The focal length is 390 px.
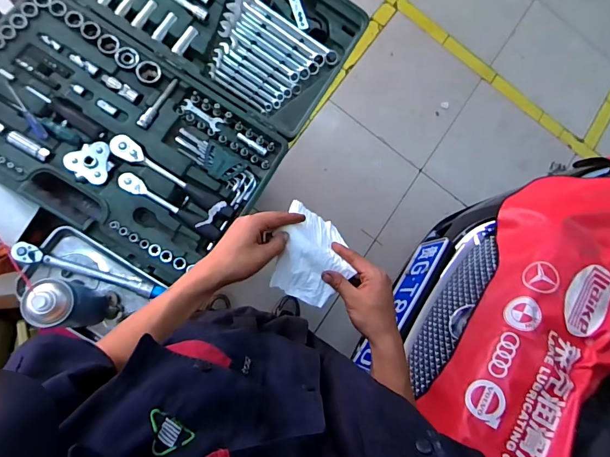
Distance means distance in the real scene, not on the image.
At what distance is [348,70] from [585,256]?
1274 millimetres

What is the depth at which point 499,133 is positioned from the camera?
6.455 feet

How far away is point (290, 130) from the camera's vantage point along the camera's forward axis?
74.7 centimetres

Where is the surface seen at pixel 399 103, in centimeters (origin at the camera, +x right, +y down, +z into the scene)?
(43.3, -57.7, 180.2)

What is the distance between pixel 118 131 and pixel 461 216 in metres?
1.069

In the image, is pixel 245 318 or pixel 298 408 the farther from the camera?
pixel 245 318

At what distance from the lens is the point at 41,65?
675mm

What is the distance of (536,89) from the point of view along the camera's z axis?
204.3 cm

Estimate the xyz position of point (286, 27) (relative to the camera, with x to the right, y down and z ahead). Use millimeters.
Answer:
(-38, -416, 803)

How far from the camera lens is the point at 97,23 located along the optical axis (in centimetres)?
69.6

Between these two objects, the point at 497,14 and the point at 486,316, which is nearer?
the point at 486,316

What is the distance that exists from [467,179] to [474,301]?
1058mm

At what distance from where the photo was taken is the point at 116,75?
0.698m

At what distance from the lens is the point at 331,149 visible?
1721mm

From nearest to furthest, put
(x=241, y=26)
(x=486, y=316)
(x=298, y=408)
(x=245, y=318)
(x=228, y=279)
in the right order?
(x=298, y=408)
(x=228, y=279)
(x=245, y=318)
(x=241, y=26)
(x=486, y=316)

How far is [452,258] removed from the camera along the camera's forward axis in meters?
1.155

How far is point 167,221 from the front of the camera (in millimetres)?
683

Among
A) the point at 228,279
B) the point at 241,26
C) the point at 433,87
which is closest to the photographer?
the point at 228,279

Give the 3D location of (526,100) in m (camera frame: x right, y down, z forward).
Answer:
(1.119, -0.650, 2.010)

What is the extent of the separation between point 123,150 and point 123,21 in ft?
0.831

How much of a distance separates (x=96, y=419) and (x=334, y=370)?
0.265 metres

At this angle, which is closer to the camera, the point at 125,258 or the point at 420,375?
the point at 125,258

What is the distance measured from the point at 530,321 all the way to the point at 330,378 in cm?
62.5
